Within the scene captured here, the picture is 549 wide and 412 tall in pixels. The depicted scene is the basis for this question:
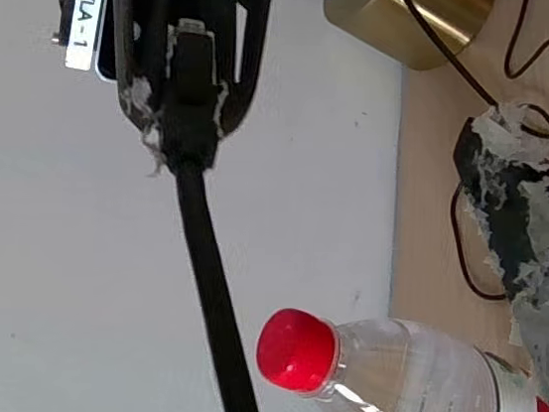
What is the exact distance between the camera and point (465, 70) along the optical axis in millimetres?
603

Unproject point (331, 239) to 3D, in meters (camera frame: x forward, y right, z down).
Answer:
(0.574, 0.044, 0.028)

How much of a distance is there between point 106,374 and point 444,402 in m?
0.216

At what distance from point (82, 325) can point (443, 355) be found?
22.9 cm

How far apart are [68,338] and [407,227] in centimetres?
32.0

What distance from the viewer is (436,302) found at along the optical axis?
547mm

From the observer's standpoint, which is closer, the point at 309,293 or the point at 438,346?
the point at 438,346

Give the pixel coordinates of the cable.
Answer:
(213, 276)

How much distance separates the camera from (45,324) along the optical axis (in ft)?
1.344

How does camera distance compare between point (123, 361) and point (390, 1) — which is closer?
point (123, 361)

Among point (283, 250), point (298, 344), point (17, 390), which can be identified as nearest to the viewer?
point (298, 344)

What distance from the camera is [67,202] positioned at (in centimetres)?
44.4

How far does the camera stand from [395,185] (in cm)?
62.9

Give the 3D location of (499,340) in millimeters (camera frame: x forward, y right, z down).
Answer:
(485, 150, 91)

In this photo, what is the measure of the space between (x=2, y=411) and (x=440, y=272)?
349 millimetres

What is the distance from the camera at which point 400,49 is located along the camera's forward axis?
25.61 inches

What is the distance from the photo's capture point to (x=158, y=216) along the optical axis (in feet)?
1.570

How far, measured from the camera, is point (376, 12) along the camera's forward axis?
619 millimetres
